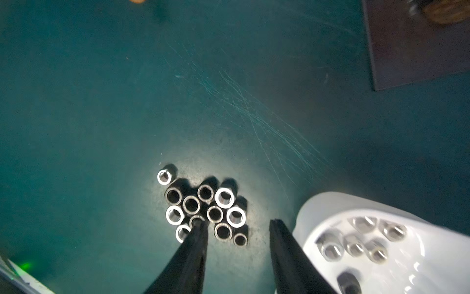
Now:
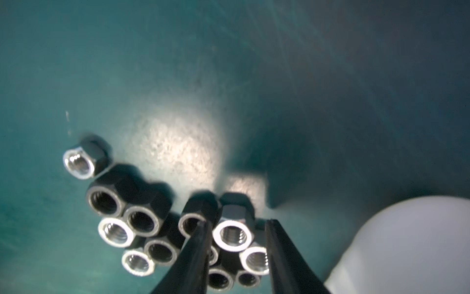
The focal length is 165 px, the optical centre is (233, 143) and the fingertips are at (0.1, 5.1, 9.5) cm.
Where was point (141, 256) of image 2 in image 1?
[185, 228]
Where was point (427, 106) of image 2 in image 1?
[315, 151]
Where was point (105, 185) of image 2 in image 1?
[175, 187]
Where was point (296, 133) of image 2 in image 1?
[263, 162]
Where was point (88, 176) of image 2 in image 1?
[167, 183]
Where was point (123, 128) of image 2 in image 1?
[185, 160]
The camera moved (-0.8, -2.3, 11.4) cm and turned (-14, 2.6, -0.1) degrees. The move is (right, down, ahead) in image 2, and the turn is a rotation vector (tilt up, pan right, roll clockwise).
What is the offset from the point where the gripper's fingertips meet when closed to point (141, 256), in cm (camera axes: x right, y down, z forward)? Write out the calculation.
Same point in image 1: (185, 228)
Lens distortion: small
With the camera's turn undone = (185, 228) rotated by (14, -2.6, 0.1) degrees = (181, 183)
Disparity in y = 183 − 256 = -73 px
Pixels from centre = 183 − 143 = 40 px
Depth = (focal length × move down − pixels from centre × move ahead) / disparity = (165 × (-2.3) − 40 × 11.4) / (-73) = (-379.5 − 456) / (-73) = -835.5 / (-73) = 11.4 cm
Right of the camera ≈ -6.4 cm
Down from the camera ≈ 7.3 cm
From the fingertips = (right, down, depth) − fingertips = (-6.4, 7.3, 11.4) − (0.1, 5.1, 9.5) = (-6.5, 2.2, 1.9) cm
Is that point where the fingertips would close? no
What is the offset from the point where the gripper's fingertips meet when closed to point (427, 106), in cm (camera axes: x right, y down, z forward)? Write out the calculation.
Same point in image 1: (315, 151)
Lens distortion: small
With the camera's turn undone = (315, 151) rotated by (14, -2.6, 0.1) degrees = (307, 111)
Disparity in x = 307 − 427 = -120 px
Pixels from centre = 307 − 233 = 74 px
Depth = (focal length × move right − pixels from centre × move ahead) / disparity = (165 × (-0.8) − 74 × 11.4) / (-120) = (-132 − 843.6) / (-120) = -975.6 / (-120) = 8.1 cm
Right of the camera = (x − centre x) × depth / focal length = (427 − 233) × 8.1 / 165 = 9.5 cm
Down from the camera = (y − centre y) × depth / focal length = (106 − 143) × 8.1 / 165 = -1.8 cm
From the fingertips = (right, down, depth) − fingertips = (9.5, -1.8, 8.1) − (0.1, 5.1, 9.5) = (9.4, -6.9, -1.4) cm
Is that point where the fingertips would close? no
